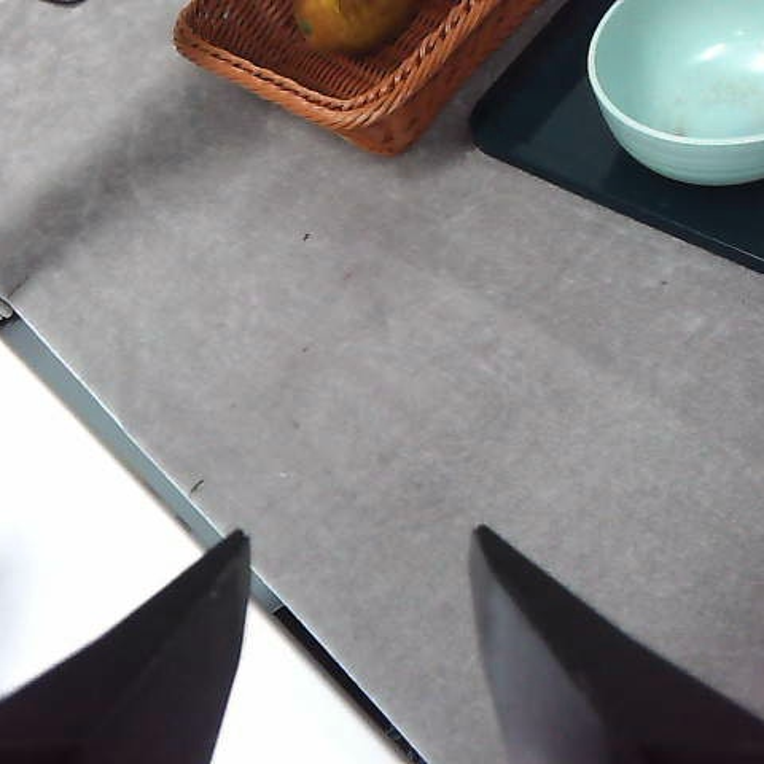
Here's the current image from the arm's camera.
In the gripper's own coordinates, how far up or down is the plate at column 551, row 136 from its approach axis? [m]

Move 0.054 m up.

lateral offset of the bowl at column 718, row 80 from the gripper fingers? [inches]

Estimate: 7.2 in to the right.

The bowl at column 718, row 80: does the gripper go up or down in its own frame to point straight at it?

Move the gripper up.

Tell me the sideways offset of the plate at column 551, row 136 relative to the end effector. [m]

Maybe 0.106 m to the right.

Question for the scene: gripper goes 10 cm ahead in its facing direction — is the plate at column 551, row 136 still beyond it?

Yes

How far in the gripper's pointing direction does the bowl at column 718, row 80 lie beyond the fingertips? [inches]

Approx. 11.5 in.

